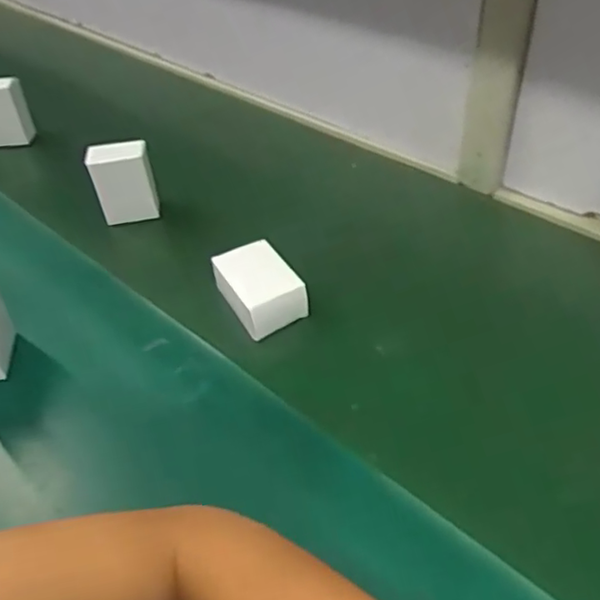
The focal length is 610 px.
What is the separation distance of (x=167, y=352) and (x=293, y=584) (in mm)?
324

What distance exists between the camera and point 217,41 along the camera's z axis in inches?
48.61

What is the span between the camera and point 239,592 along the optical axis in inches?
12.22

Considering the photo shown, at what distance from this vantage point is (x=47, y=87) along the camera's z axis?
1.291m

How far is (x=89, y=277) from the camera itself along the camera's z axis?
27.03 inches

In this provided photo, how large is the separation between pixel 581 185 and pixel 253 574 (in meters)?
0.614

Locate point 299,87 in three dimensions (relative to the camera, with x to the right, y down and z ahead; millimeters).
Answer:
(-1, -457, 1312)

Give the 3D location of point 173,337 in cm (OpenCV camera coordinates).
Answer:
(-12.7, 3.8, 61.0)

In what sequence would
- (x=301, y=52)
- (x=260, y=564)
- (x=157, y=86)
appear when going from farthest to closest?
(x=301, y=52)
(x=157, y=86)
(x=260, y=564)

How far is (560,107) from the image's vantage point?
67.0 centimetres

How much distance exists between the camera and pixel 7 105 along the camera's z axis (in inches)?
36.05

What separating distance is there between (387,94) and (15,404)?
993 mm

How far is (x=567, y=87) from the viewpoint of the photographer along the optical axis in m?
0.659

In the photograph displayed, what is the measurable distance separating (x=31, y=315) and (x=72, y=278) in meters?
0.062

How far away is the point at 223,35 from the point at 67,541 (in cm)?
111.9

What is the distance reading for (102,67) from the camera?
1182 millimetres

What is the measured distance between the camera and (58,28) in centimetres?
132.3

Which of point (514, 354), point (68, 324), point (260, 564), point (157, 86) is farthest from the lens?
point (157, 86)

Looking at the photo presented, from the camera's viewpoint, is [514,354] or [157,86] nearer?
[514,354]

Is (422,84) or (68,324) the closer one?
(68,324)

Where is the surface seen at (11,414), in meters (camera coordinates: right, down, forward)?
(-0.270, 0.107, 0.569)

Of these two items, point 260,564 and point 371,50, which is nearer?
point 260,564

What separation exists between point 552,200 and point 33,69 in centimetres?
114.0
